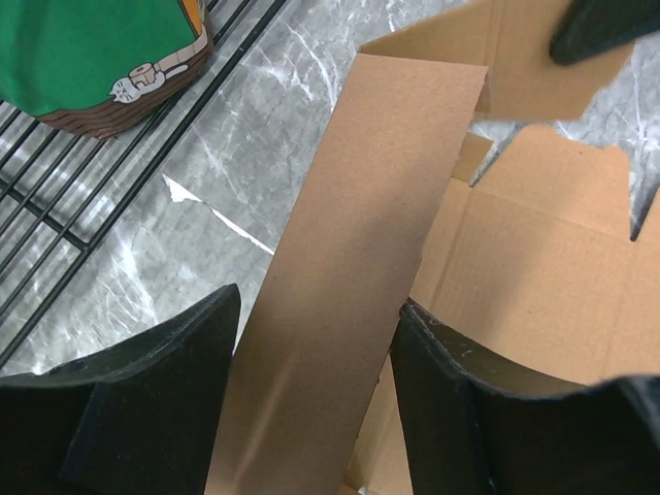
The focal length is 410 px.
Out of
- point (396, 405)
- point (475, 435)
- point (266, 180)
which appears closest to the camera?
point (475, 435)

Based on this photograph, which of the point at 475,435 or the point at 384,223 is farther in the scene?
the point at 384,223

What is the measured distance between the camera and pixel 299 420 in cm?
12.4

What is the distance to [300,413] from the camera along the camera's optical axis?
0.124 metres

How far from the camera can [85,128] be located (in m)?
0.210

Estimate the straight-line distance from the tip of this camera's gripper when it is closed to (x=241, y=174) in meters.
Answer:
0.117

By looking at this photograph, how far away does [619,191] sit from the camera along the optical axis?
229 millimetres

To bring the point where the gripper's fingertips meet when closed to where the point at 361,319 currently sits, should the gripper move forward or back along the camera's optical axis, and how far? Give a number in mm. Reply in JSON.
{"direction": "back", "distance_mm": 24}

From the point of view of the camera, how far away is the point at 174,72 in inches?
8.27

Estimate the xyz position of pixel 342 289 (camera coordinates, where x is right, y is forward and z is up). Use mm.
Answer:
(5, 129, -12)

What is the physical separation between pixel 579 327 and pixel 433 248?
0.090m

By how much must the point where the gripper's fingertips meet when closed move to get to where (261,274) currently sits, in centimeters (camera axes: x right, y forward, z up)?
(-3.2, 8.0, 0.4)

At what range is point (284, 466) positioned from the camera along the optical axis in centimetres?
12.2

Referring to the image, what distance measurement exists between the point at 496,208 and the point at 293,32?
0.164m

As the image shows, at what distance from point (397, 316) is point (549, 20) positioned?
0.125 m

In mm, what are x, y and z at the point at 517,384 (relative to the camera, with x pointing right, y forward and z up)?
(31, 67, -22)

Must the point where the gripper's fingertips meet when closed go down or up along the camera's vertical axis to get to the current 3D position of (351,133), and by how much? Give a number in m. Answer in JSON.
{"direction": "up", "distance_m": 0.058}

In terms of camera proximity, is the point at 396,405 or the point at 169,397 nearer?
the point at 169,397

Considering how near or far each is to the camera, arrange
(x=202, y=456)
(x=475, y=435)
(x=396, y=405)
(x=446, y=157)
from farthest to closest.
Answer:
(x=396, y=405) > (x=446, y=157) > (x=202, y=456) > (x=475, y=435)

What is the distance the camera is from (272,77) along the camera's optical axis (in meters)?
0.246

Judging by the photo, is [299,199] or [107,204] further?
[107,204]

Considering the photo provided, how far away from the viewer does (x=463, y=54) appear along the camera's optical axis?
0.525ft

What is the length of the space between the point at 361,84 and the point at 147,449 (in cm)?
12.8

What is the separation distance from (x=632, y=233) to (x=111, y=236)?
0.981 ft

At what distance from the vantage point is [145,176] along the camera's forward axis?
0.737 feet

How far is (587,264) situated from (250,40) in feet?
0.755

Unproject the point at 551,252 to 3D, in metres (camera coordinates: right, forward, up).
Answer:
(0.125, 0.226, -0.001)
